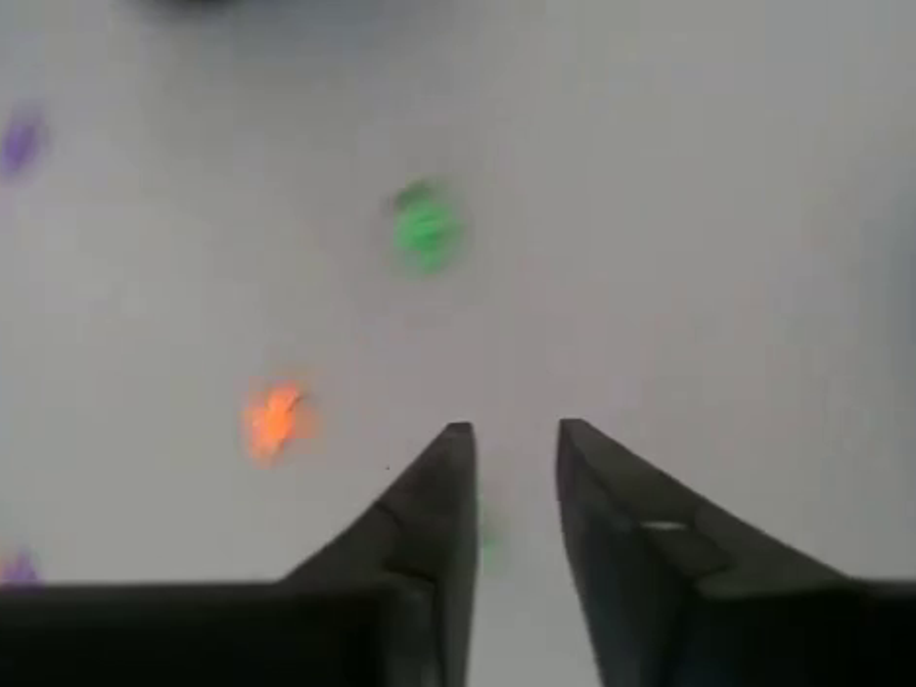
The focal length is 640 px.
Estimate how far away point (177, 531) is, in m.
0.25
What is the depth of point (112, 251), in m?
0.28
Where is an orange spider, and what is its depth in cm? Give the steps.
Pixel: (276, 421)
Endpoints: (249, 440), (303, 400)
Apparent size = sqrt((303 - 249)^2 + (440 - 400)^2) = 67 px
Actual size ≈ 2.6 cm
Distance = focal length * actual size / apparent size = 640 * 2.6 / 67 = 24.8 cm
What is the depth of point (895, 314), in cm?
20.4
